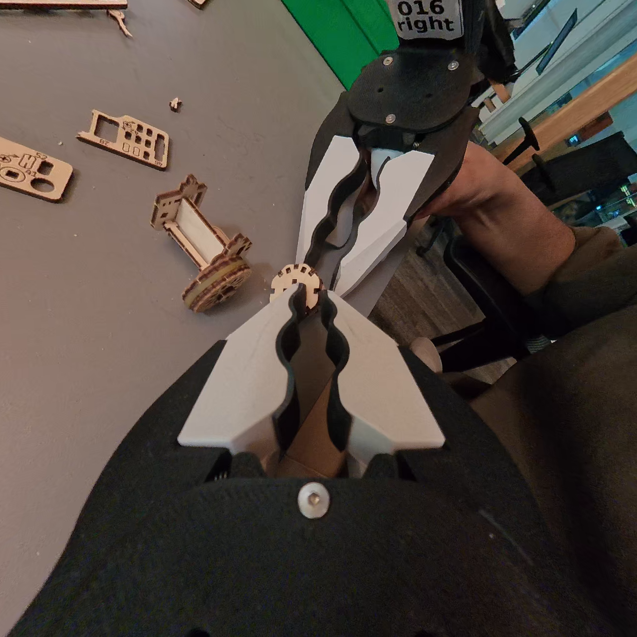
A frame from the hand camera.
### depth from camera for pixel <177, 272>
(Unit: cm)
13.9 centimetres

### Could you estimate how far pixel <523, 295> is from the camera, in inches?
13.3 inches

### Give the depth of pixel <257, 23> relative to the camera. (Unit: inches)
10.7 inches

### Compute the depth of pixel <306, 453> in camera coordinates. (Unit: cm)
14.6 centimetres

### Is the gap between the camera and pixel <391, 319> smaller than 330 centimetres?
yes

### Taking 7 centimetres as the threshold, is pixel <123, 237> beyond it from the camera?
yes

